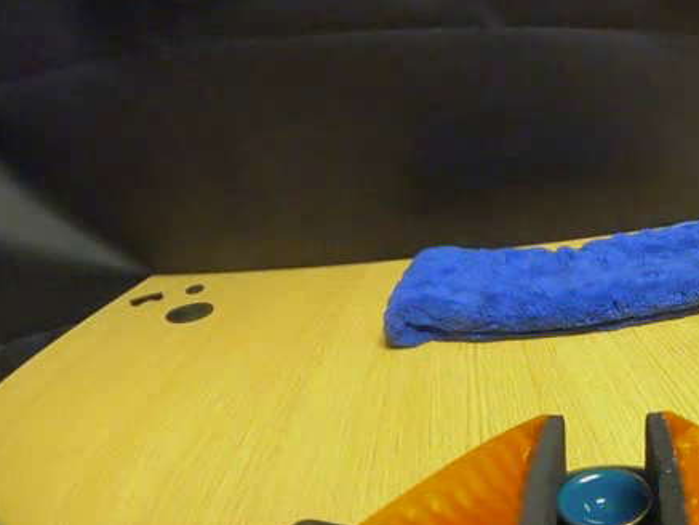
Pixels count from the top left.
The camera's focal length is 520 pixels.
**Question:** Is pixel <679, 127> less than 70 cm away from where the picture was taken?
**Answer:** yes

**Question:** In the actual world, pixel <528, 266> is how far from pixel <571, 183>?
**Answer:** around 12.4 cm

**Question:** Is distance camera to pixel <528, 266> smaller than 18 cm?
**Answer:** no

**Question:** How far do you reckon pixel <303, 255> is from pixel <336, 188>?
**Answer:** around 9.9 cm

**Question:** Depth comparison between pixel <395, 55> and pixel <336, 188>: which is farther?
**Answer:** pixel <336, 188>

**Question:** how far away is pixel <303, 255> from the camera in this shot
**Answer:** around 58.5 cm

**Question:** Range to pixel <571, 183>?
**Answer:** around 48.8 cm

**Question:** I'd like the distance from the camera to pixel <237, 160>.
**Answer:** around 53.6 cm

